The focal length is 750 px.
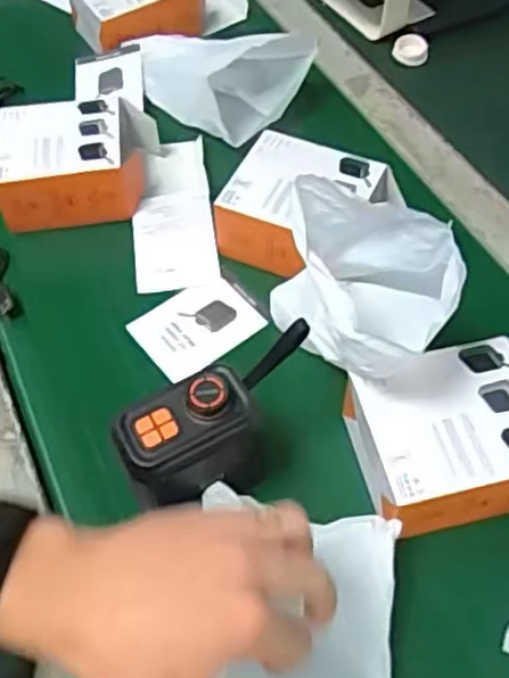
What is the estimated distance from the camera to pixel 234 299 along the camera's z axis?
618 mm

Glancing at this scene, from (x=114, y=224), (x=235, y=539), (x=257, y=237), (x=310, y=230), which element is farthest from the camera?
(x=114, y=224)

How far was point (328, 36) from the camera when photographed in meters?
0.82

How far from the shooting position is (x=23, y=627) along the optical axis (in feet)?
1.00

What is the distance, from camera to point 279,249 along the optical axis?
0.59 m

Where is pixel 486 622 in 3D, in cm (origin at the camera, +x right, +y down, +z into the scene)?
(14.2, 17.4, 47.4)

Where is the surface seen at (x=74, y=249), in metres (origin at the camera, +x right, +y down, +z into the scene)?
(-0.163, -0.081, 0.667)

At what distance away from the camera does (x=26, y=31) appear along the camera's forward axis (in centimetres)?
86.9

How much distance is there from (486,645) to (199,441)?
213 mm

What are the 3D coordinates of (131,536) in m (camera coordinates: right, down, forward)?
(-0.055, 0.087, 0.336)

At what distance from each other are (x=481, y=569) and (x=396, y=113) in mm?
444

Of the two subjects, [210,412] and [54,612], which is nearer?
[54,612]

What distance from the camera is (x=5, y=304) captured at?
60.8cm

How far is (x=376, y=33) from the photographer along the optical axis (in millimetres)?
795

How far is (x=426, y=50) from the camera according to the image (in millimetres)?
774

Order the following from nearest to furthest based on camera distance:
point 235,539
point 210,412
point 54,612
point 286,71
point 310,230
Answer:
point 54,612 < point 235,539 < point 210,412 < point 310,230 < point 286,71

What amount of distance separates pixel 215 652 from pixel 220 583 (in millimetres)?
26

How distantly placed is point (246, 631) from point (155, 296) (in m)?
0.36

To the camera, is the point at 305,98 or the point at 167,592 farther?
the point at 305,98

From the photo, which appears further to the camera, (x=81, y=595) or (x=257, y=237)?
(x=257, y=237)

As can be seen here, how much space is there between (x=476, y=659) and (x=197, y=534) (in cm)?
23.1

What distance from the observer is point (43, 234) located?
0.67 m

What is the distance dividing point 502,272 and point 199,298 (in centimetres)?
25.3
